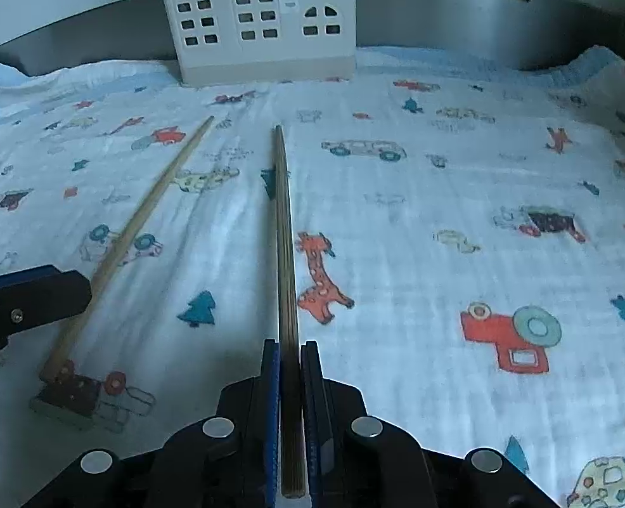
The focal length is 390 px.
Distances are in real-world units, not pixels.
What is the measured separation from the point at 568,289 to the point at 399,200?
0.338 ft

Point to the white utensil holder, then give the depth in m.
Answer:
(260, 13), 0.322 m

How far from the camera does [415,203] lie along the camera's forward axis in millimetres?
208

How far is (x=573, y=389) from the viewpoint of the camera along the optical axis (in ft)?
0.396

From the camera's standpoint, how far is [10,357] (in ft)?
0.456

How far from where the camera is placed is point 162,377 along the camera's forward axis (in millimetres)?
136

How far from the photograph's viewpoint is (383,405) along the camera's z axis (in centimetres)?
12.6

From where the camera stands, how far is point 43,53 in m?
0.418

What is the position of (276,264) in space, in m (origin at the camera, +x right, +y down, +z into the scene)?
(-0.017, 0.005, 0.179)

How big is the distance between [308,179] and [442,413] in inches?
6.02

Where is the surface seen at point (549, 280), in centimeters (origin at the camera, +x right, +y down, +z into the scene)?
(11.4, 1.2, 16.3)

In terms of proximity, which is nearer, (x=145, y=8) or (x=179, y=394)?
(x=179, y=394)

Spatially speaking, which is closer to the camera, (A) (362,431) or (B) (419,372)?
(A) (362,431)

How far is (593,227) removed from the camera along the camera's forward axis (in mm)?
188

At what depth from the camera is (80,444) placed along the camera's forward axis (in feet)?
0.369

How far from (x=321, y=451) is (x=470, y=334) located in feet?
0.324

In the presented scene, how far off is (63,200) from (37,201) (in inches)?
1.17

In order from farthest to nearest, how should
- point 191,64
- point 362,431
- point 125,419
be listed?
point 191,64
point 125,419
point 362,431
